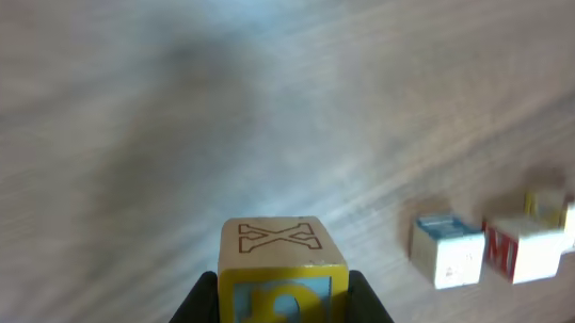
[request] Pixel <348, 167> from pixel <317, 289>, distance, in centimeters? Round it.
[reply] roughly 13 cm
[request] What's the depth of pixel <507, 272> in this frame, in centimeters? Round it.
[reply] roughly 21 cm
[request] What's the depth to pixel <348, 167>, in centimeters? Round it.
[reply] roughly 20 cm
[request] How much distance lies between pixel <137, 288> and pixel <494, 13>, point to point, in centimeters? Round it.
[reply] roughly 26 cm
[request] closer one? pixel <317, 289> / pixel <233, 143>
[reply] pixel <317, 289>
